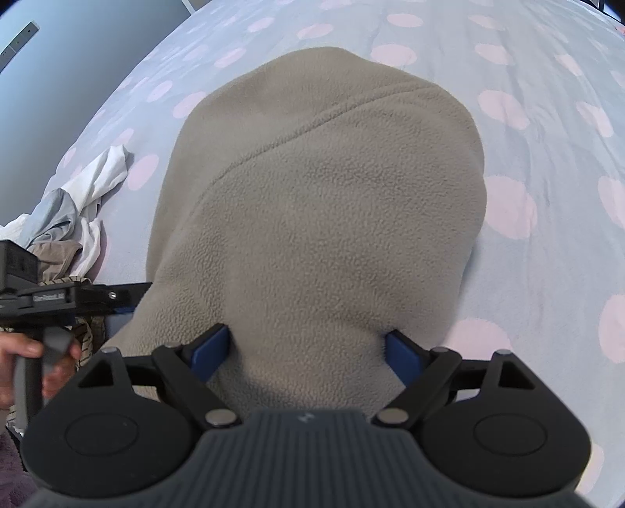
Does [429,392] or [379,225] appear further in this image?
[379,225]

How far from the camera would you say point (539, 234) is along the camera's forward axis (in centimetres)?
21.7

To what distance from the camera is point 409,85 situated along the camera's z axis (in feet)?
0.43

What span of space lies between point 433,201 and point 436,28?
0.47 meters

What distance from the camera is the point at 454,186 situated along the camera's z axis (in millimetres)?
130

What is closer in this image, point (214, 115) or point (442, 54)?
point (214, 115)

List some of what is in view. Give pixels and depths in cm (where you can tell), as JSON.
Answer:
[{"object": "beige fleece garment", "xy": [320, 203], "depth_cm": 12.3}, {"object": "bed", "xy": [547, 117]}]

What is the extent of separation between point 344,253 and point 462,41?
1.562 ft

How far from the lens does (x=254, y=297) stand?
12.1cm

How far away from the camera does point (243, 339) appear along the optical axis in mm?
122

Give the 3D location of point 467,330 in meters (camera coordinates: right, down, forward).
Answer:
(0.130, 0.054, 0.215)

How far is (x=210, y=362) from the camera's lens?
4.08 inches

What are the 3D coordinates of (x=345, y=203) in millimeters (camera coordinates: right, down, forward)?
(15, -26, 122)

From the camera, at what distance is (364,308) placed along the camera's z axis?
121mm

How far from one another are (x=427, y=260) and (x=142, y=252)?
34.5 cm

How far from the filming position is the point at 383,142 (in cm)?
12.5

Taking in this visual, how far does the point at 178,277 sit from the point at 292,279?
0.191 ft
